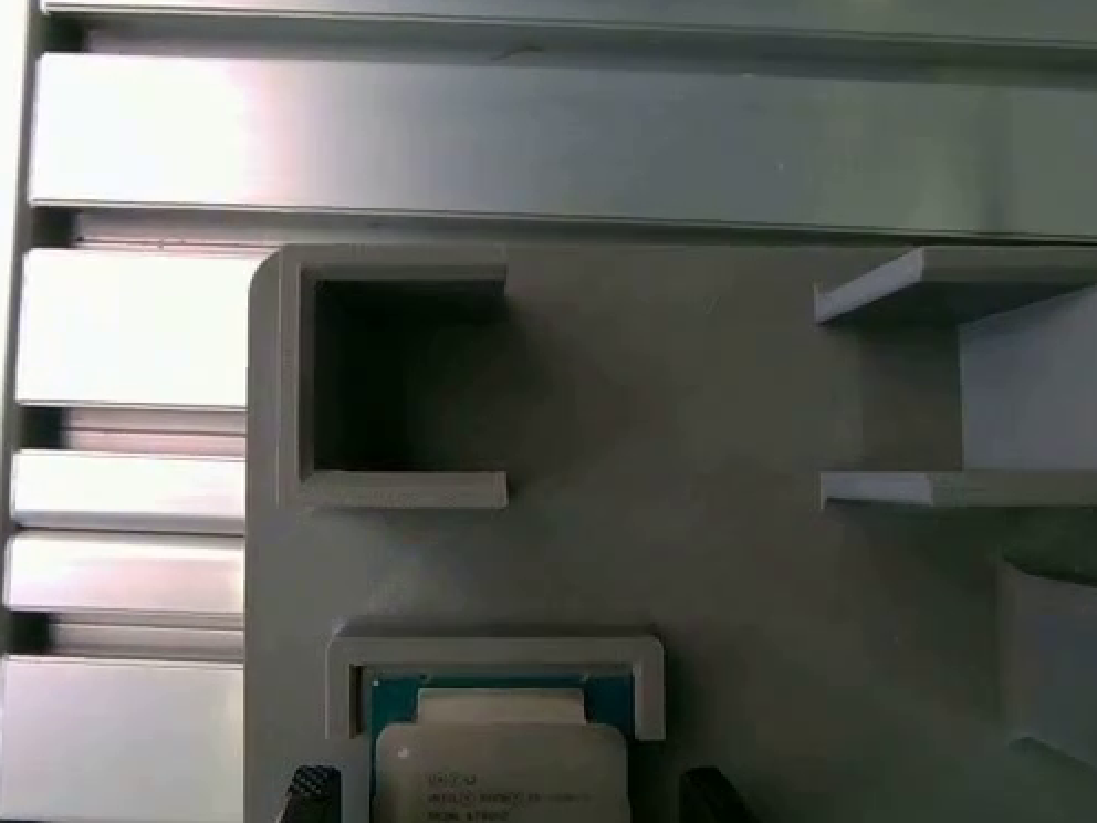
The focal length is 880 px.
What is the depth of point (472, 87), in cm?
17.4
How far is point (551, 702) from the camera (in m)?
0.149
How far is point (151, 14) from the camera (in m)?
0.175
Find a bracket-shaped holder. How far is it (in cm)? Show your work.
Position in the image: (1056, 425)
Edges: (982, 248), (985, 504)
Size in pixels = √((985 − 982)² + (504 − 248)²) = 256 px
Real size ≈ 3.8 cm
Depth = focal length × real size ÷ size in pixels = 880 × 3.8 ÷ 256 = 13.1 cm
